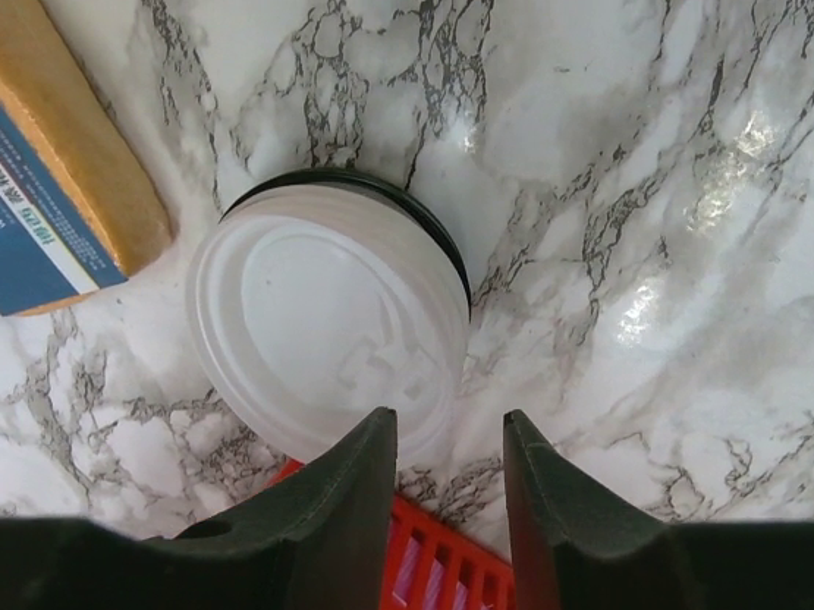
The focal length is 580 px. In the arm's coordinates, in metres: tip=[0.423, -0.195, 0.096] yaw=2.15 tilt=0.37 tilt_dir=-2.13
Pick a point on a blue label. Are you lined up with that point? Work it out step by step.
Blue label: pixel (53, 260)
Spot straight below the gripper: (479, 324)
Offset right in the picture ≈ -0.145 m
Offset up in the picture ≈ 0.020 m
Picture right, in the arm's axes = (cos(yaw), sin(yaw)) = (cos(2.15), sin(2.15)) = (-0.547, 0.837)
Picture up, in the arm's axes = (-sin(yaw), cos(yaw)) = (-0.837, -0.547)
Move = offset right · picture right + offset up · picture up = -0.145 · (-0.547, 0.837) + 0.020 · (-0.837, -0.547) = (0.063, -0.132) m
Goal = tip + move = (0.423, -0.195) + (0.063, -0.132) = (0.486, -0.327) m
Distance to move = √(0.063² + (-0.132)²) = 0.146 m
Lined up (within 0.02 m)? 0.146 ≥ 0.02, so no
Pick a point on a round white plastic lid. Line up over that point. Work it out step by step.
Round white plastic lid: pixel (317, 330)
Spot straight below the gripper: (479, 324)
Offset right in the picture ≈ -0.046 m
Offset up in the picture ≈ 0.006 m
Picture right, in the arm's axes = (cos(yaw), sin(yaw)) = (cos(2.15), sin(2.15)) = (-0.547, 0.837)
Picture up, in the arm's axes = (-sin(yaw), cos(yaw)) = (-0.837, -0.547)
Move = offset right · picture right + offset up · picture up = -0.046 · (-0.547, 0.837) + 0.006 · (-0.837, -0.547) = (0.020, -0.042) m
Goal = tip + move = (0.423, -0.195) + (0.020, -0.042) = (0.443, -0.237) m
Distance to move = √(0.020² + (-0.042)²) = 0.047 m
Lined up already (within 0.02 m)? 0.047 ≥ 0.02, so no
